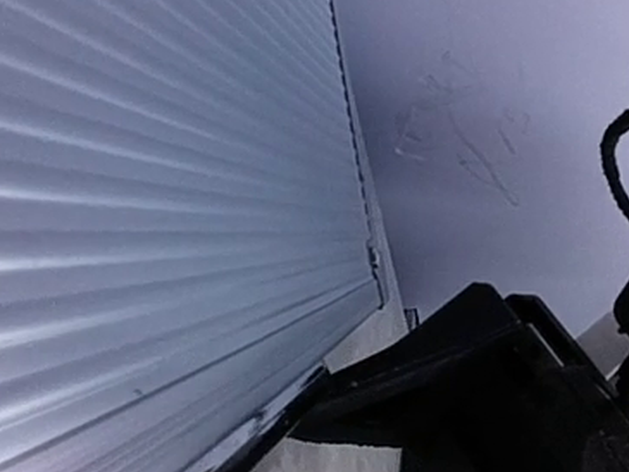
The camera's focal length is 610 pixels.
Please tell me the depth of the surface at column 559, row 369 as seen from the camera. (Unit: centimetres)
18.3 centimetres
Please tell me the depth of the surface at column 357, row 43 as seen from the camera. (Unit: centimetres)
64.3 centimetres
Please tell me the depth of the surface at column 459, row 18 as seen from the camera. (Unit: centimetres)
61.2 centimetres
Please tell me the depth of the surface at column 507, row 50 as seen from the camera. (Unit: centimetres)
61.1 centimetres
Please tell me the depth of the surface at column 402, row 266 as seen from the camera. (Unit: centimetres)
70.9 centimetres
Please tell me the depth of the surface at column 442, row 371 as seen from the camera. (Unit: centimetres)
17.7 centimetres
